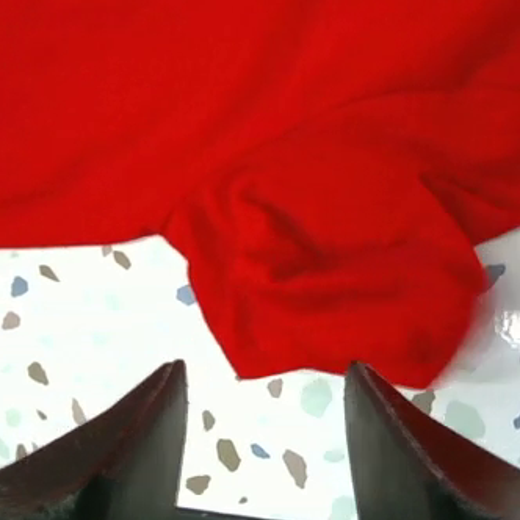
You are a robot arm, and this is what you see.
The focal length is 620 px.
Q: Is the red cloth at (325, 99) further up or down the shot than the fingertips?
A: Up
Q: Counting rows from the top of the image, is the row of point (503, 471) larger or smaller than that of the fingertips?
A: Larger
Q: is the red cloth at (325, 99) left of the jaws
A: No
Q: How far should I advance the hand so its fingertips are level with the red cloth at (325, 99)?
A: 14.9cm
